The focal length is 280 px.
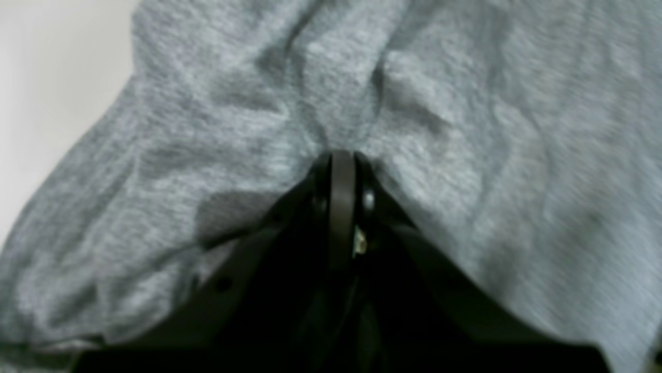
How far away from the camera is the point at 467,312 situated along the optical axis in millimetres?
56

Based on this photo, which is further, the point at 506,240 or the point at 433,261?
the point at 506,240

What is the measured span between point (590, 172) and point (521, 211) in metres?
0.05

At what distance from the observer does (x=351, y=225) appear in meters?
0.10

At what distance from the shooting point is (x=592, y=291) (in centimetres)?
14.4

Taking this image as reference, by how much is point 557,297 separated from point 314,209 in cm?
14.1

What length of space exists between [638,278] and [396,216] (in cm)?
15.4

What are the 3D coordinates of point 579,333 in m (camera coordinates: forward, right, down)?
(0.145, 0.127, 0.076)

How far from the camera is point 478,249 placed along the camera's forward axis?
137mm

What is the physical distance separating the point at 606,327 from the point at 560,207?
0.07 m

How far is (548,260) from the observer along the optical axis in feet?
0.48

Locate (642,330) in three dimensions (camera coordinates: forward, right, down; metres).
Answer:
(0.145, 0.162, 0.075)

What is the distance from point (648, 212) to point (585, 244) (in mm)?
40

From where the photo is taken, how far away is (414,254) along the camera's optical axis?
7.1 centimetres

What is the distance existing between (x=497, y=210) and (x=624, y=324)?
0.313 feet

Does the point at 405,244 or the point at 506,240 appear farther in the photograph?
the point at 506,240

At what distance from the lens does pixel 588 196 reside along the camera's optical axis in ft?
0.47

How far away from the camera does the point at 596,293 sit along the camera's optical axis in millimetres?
144

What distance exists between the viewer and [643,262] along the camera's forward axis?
14.5 cm

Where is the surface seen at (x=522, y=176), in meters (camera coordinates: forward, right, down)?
(0.135, 0.089, -0.006)
